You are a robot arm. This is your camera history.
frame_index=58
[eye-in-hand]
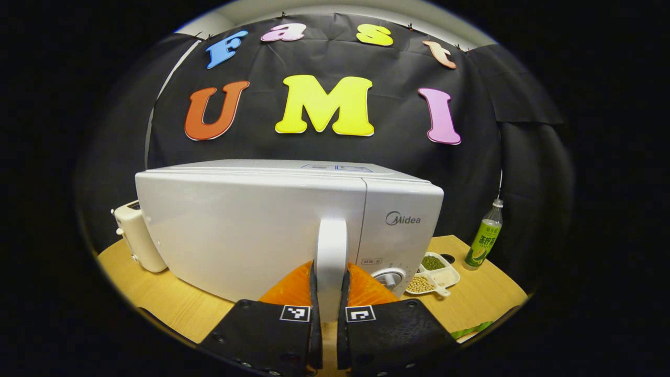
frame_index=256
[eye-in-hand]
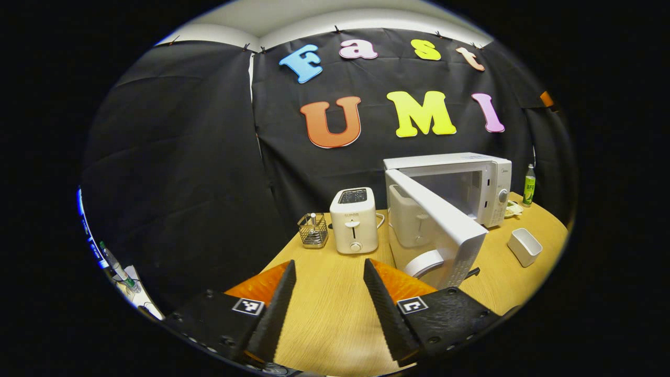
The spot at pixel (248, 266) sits 674 mm from the camera.
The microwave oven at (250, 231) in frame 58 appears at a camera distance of 125 mm.
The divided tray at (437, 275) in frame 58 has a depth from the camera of 254 mm.
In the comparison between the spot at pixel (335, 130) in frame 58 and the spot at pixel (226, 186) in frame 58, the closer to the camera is the spot at pixel (226, 186) in frame 58.
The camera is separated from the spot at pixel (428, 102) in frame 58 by 500 mm.
